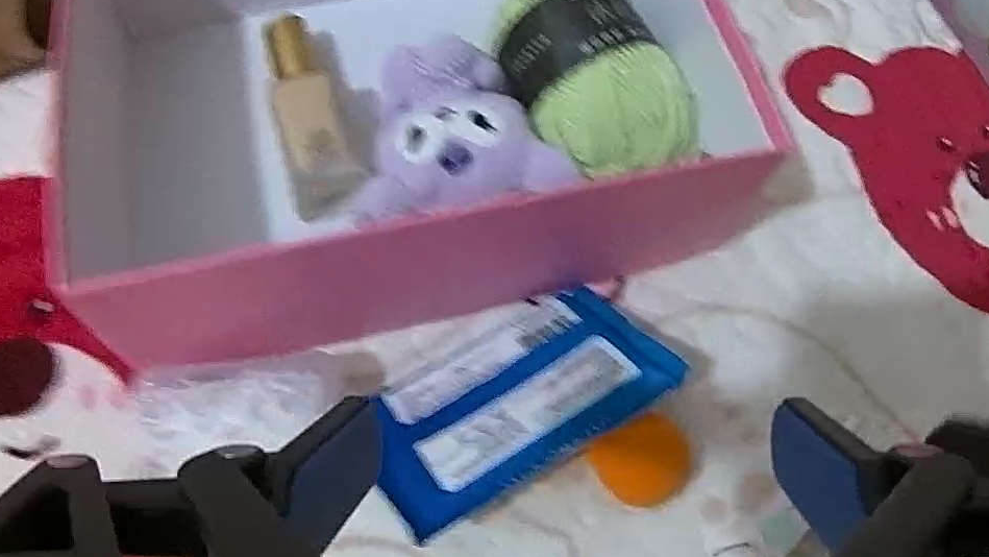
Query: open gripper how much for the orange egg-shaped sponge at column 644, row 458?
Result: ~1.7 inches.
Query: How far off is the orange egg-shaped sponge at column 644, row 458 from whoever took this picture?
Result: ~13.0 inches.
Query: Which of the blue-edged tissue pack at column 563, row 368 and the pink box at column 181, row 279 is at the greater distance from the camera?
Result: The blue-edged tissue pack.
